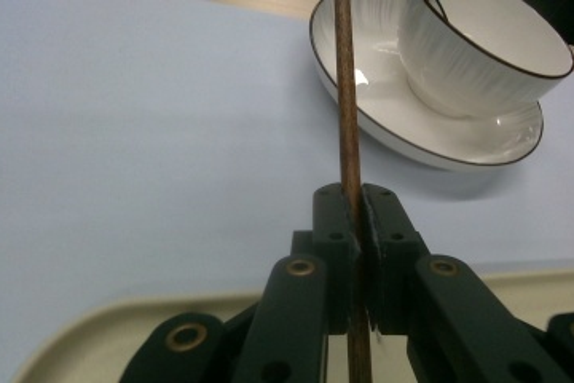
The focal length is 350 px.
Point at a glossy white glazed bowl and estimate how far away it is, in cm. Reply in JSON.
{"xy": [487, 58], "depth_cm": 18.5}
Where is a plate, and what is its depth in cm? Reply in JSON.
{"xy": [467, 144], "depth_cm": 24.3}
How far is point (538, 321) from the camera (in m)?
0.185
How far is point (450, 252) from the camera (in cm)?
19.7
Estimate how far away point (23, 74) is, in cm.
17.6
